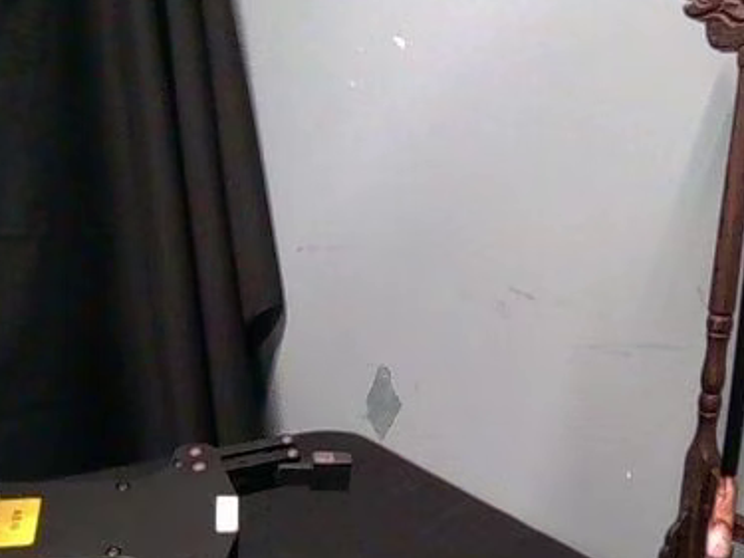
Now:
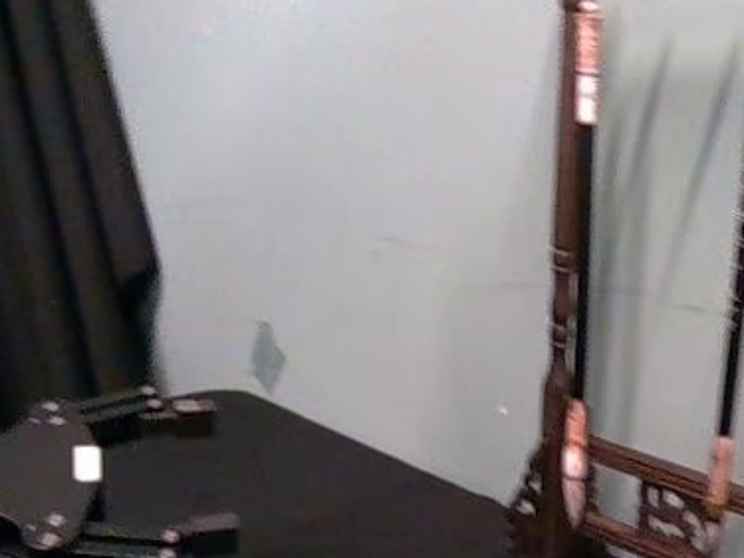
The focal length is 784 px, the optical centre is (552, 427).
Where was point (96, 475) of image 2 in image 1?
[234, 526]
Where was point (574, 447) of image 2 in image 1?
[719, 526]
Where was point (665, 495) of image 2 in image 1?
out of view
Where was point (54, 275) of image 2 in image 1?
[187, 311]
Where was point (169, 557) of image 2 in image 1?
out of view
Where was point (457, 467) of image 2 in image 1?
[573, 530]
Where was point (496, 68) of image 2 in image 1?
[648, 125]
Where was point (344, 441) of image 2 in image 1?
[455, 493]
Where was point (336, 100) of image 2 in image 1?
[476, 153]
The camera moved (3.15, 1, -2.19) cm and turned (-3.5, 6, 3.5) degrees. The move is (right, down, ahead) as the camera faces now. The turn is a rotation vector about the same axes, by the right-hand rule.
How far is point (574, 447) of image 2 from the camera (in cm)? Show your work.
Same point in image 1: (719, 526)
Lens distortion: small
With the camera's turn undone = (719, 526) rotated by (3.5, -6, -3.5) degrees = (638, 469)
Shift in x = 638 − 574 = 64 px
Pixels from centre = 638 − 552 = 86 px
Depth = (focal length × move right − pixels from centre × move ahead) / shift = (784 × 3.15 − 86 × (-2.19)) / 64 = (2469.6 − (-188.34)) / 64 = 2657.94 / 64 = 41.5 cm
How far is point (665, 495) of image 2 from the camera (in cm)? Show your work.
Same point in image 1: out of view, so can't triangulate
Estimated depth ≈ 40.7 cm
